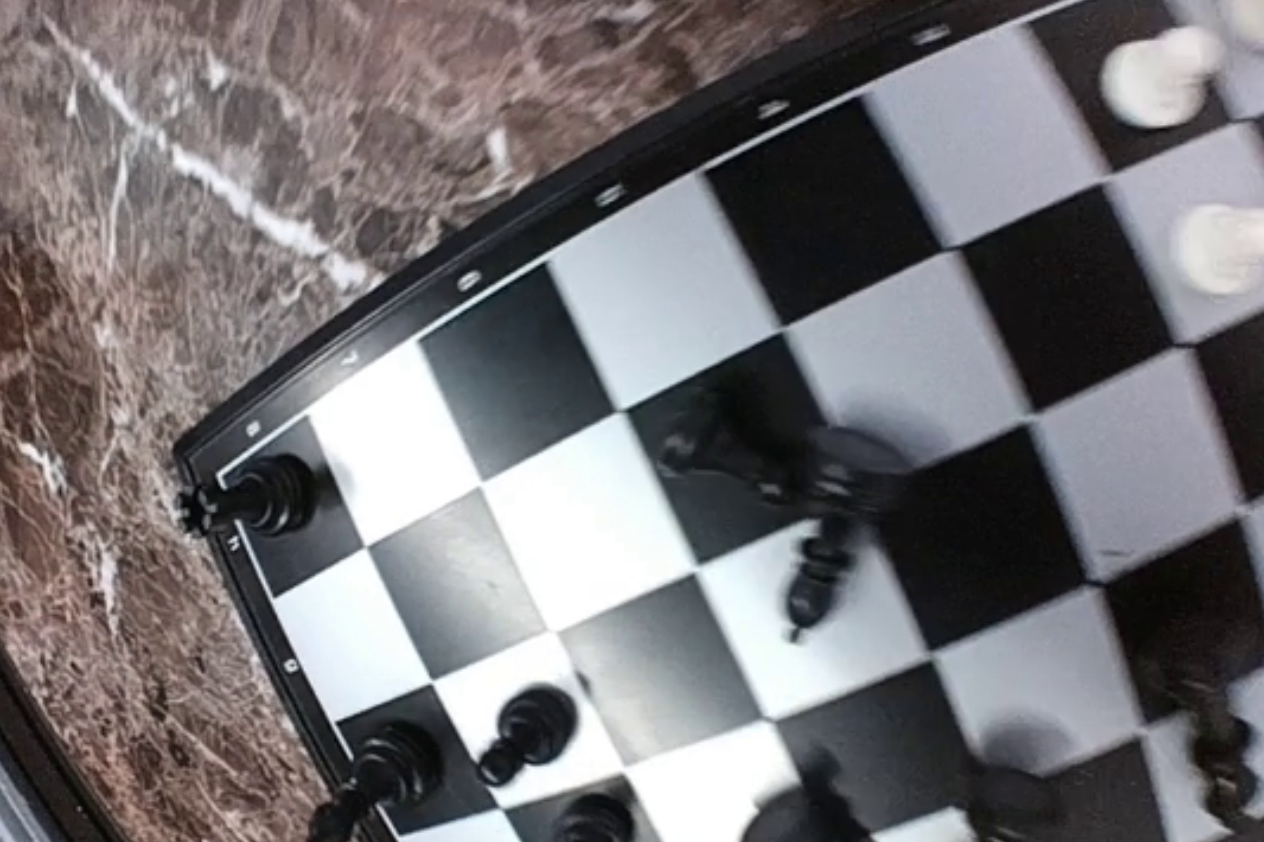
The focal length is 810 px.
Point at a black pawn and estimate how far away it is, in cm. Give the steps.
Pixel: (539, 719)
Edge pixels: (500, 714), (546, 759)
Apparent size = √((546 − 500)² + (759 − 714)²) = 64 px
True size ≈ 1.3 cm
Depth = focal length × true size ÷ apparent size = 810 × 1.3 ÷ 64 = 16.5 cm
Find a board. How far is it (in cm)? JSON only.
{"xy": [902, 238], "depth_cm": 12.9}
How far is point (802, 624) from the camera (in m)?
0.136
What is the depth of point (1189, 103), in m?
0.108
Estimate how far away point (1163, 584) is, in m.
0.126
